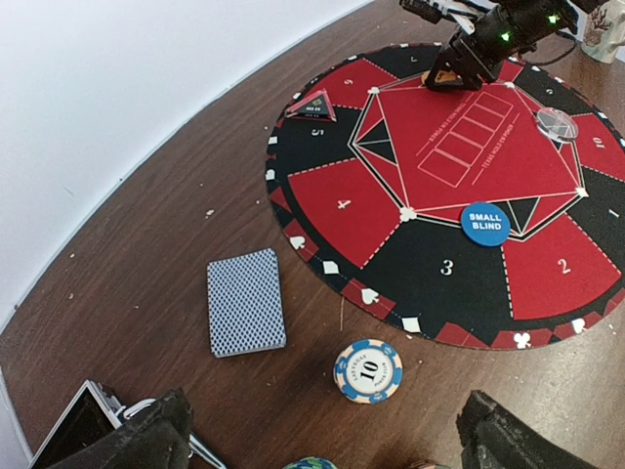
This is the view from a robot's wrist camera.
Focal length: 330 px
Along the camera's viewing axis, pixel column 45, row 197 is 0.337m out.
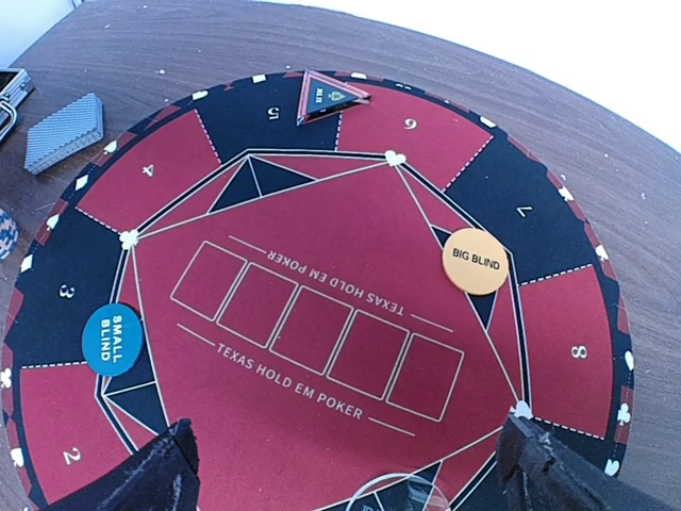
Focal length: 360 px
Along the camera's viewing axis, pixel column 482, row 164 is 0.276m out.
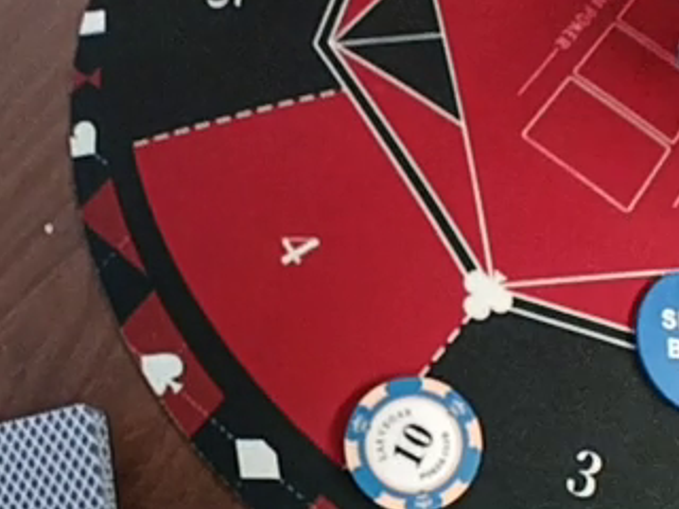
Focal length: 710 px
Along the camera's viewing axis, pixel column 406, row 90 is 0.254m out.
